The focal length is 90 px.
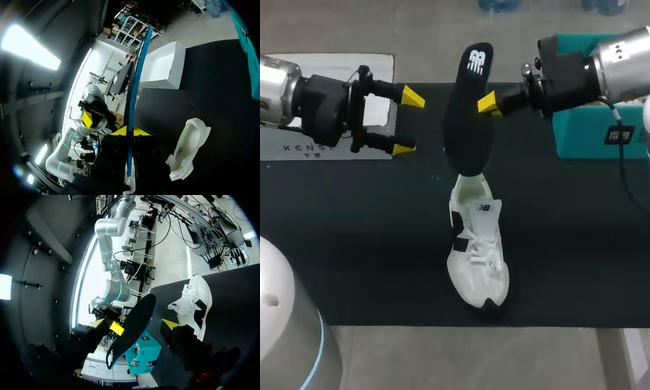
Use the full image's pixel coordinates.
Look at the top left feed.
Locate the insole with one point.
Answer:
(136, 82)

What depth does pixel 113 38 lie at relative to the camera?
4.10 m

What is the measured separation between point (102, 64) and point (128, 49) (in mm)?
1729

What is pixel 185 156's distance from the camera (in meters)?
0.17

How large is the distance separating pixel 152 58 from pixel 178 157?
750 millimetres

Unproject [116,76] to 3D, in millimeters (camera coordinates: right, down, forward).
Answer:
(-400, -549, 2342)

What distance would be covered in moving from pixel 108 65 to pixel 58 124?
463.2cm

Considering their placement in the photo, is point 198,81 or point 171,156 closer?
point 171,156

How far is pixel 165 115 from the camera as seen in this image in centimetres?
43.2

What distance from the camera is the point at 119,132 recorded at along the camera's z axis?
0.313ft

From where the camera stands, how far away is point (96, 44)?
13.083ft

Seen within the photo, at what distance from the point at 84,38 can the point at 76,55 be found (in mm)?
1089

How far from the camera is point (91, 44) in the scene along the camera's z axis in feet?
12.54

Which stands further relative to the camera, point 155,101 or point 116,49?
point 116,49

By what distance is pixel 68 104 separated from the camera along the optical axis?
3.80 m

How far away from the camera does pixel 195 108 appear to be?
28.4 cm

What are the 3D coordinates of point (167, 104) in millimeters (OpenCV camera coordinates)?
(205, 48, 442)

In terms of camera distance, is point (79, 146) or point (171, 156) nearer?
point (171, 156)
